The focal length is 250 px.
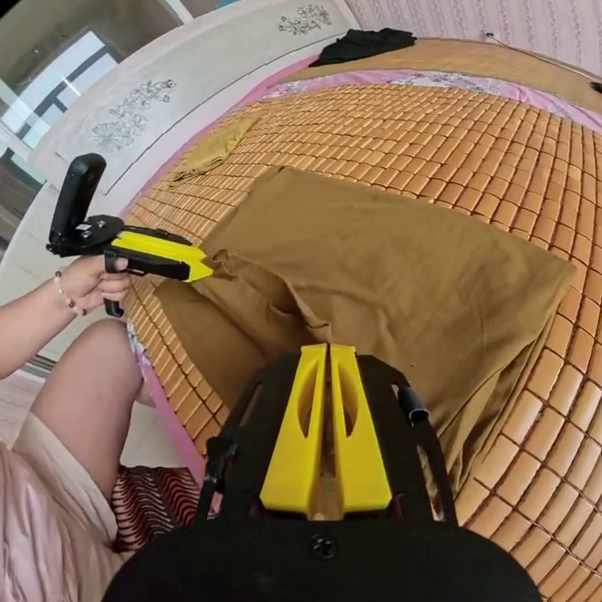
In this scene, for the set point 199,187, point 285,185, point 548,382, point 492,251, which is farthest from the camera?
point 199,187

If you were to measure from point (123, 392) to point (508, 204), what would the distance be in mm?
684

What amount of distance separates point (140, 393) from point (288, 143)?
2.035 ft

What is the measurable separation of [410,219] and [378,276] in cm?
8.8

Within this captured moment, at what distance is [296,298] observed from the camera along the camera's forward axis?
0.260 m

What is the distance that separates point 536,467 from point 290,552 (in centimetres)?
20.2

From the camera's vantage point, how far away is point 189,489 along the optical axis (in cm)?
39.7

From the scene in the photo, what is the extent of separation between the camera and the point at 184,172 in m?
0.694

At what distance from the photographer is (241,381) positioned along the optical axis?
25.7 cm

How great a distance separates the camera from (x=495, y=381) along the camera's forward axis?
0.149 m

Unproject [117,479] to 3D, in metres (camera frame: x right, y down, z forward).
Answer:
(-0.340, 0.293, 0.315)

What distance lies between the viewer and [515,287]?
0.570ft

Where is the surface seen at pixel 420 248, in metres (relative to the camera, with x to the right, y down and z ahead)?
(0.122, -0.058, 0.247)

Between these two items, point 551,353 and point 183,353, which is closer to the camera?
point 551,353

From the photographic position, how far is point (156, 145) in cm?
96.3

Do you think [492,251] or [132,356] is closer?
[492,251]

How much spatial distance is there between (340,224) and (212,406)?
259 millimetres

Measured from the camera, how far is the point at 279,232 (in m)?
0.346

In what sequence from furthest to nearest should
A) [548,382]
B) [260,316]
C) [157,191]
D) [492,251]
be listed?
[157,191] → [260,316] → [492,251] → [548,382]

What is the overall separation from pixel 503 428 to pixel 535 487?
2.24 inches

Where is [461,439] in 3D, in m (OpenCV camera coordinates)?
(0.113, 0.094, 0.140)

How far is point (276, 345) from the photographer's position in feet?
0.829

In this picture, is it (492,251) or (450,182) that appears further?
(450,182)
